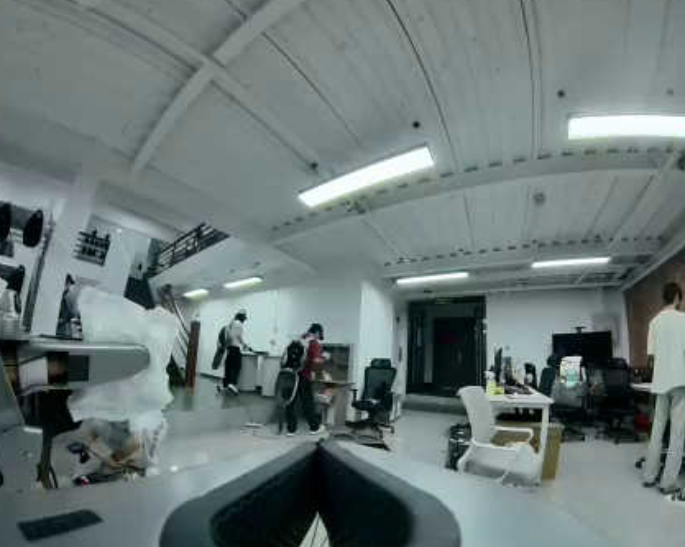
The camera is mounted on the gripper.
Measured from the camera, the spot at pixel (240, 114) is 2.0 meters away.
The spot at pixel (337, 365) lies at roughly 3.4 meters from the camera.
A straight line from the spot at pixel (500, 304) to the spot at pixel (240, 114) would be 4.9 meters long.
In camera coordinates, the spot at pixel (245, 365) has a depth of 3.6 meters.
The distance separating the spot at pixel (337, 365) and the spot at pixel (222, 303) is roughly 2.5 meters.
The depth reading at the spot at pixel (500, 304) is 4.3 meters.
